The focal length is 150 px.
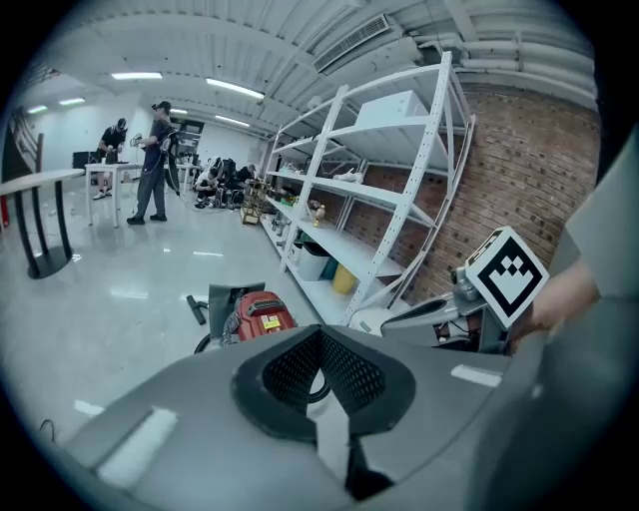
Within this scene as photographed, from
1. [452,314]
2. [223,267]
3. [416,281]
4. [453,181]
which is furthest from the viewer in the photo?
[223,267]

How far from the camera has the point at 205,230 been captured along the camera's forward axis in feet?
6.07

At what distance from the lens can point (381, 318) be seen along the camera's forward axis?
0.77 meters

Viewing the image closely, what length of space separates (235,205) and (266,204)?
1.08m

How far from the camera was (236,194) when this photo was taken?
10.803 ft

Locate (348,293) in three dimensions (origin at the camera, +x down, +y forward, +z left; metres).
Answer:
(0.363, 1.288, -0.262)

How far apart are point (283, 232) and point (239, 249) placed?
0.60m

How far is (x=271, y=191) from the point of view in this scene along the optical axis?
7.563ft

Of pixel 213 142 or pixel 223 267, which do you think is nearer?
pixel 223 267

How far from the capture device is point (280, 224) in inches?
89.89

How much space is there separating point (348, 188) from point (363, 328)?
79.7cm

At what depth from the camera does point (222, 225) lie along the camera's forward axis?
220.4 centimetres

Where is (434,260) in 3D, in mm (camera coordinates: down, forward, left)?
(64, 1003, -894)

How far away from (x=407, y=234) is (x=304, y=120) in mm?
2035

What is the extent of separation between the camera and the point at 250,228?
2474 mm

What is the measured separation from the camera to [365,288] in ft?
2.44

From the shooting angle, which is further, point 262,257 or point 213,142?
point 213,142

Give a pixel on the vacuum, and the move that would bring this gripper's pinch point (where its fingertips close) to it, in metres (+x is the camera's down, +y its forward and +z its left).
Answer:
(262, 311), offset (0.168, 0.413, 0.220)
